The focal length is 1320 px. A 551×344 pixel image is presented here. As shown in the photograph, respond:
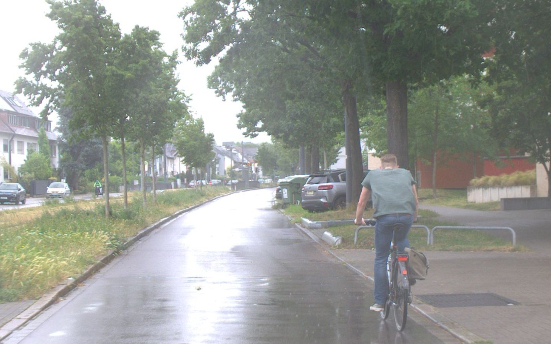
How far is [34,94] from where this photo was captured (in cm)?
3528

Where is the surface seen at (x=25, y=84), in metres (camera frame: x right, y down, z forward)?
(-6.64, -2.30, 35.05)

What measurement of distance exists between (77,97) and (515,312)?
21617 mm

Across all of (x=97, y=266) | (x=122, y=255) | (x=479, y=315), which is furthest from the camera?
(x=122, y=255)

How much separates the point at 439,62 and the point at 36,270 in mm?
14171

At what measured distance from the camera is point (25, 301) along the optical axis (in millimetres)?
16097

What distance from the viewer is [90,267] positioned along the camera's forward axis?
20.3 meters

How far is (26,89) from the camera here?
35386 mm

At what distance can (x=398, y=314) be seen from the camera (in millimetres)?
12430

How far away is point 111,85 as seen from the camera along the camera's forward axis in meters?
35.5

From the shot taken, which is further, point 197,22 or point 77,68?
point 197,22

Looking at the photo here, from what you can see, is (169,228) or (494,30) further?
(169,228)

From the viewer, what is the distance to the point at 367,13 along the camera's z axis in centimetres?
3350

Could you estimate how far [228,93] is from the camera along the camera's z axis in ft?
216

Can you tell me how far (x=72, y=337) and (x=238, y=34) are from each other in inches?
960

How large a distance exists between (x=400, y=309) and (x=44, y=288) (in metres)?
5.69

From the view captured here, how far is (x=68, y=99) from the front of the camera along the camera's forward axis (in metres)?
36.0

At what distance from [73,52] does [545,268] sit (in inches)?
665

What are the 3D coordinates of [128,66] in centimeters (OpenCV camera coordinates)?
(-398, -282, 3569)

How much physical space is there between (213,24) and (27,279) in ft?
77.6

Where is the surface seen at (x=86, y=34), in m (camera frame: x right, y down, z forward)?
(-4.85, -3.52, 33.86)

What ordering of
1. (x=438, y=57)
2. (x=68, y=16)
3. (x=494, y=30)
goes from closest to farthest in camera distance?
(x=494, y=30) < (x=438, y=57) < (x=68, y=16)

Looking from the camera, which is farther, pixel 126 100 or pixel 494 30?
pixel 126 100
